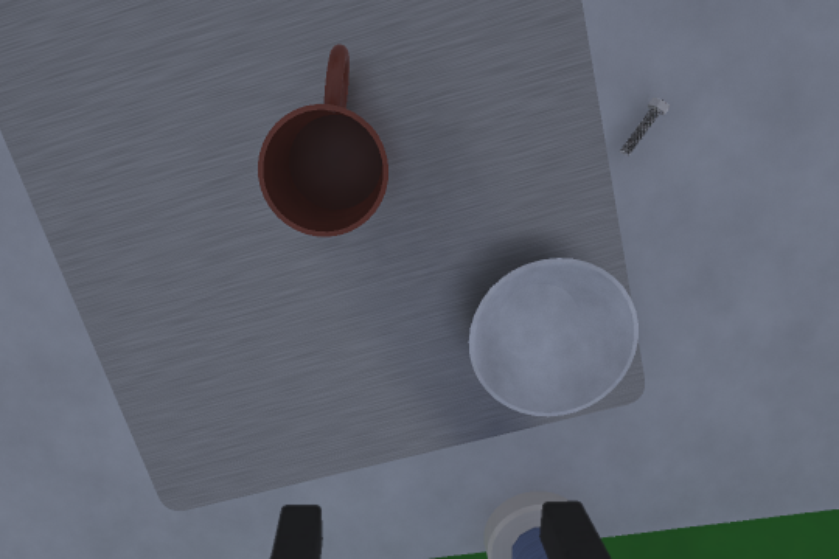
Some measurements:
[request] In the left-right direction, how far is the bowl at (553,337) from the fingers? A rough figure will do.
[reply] right: 5 inches
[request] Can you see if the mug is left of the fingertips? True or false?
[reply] true
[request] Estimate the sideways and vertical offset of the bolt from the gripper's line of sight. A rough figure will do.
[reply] right: 7 inches and up: 2 inches
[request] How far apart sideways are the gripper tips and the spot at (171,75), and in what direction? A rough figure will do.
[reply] left: 6 inches
